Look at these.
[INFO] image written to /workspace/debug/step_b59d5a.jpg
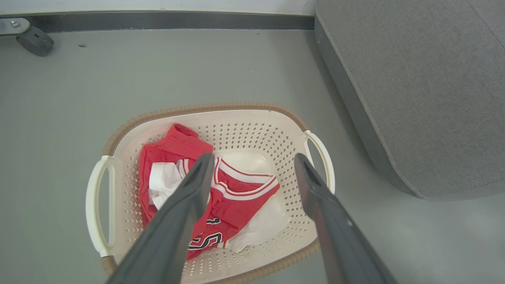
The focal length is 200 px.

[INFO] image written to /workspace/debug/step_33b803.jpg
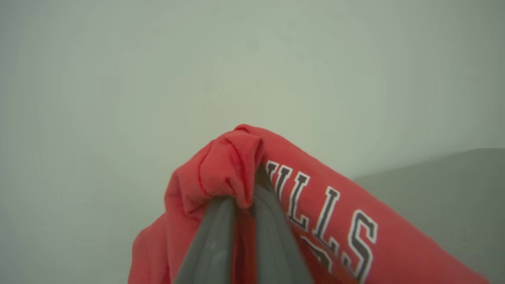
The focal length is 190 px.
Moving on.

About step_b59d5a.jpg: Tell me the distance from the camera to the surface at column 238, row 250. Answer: 32 cm
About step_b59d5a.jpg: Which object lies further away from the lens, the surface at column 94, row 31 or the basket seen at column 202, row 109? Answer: The surface at column 94, row 31
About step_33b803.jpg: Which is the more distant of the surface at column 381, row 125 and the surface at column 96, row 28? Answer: The surface at column 381, row 125
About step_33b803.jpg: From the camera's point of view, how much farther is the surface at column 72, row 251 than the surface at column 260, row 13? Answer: 11 cm
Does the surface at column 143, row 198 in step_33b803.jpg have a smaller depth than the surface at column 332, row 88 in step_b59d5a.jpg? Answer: Yep
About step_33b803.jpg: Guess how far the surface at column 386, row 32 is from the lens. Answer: 43 cm
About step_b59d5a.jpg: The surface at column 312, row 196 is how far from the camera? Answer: 10 cm
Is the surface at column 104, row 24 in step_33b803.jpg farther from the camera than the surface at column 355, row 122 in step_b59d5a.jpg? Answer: Nope
